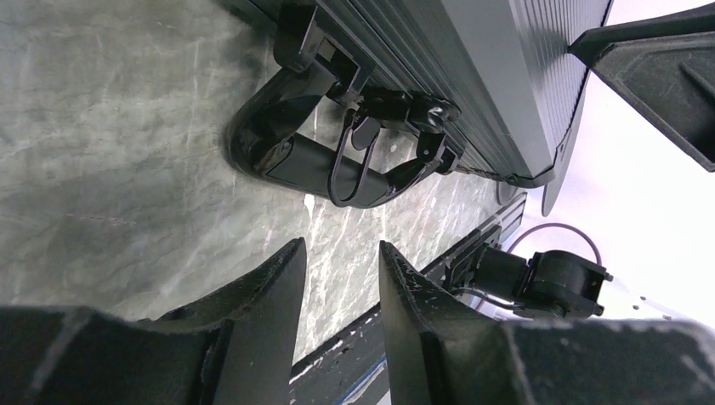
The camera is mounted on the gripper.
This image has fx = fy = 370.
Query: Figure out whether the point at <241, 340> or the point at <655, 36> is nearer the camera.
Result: The point at <241, 340>.
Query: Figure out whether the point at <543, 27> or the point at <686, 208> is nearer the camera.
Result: The point at <543, 27>.
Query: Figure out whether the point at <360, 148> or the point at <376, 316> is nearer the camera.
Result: The point at <360, 148>.
